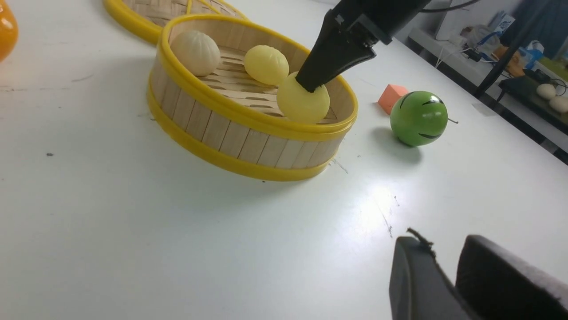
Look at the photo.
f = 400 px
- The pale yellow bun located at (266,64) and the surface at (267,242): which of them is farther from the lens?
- The pale yellow bun located at (266,64), by depth.
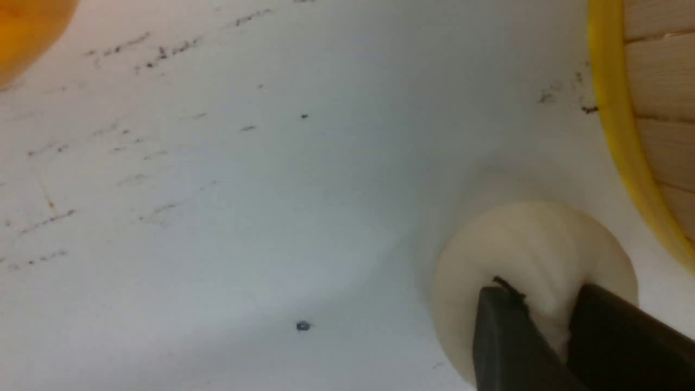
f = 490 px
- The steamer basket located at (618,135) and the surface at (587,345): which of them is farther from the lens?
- The steamer basket located at (618,135), by depth.
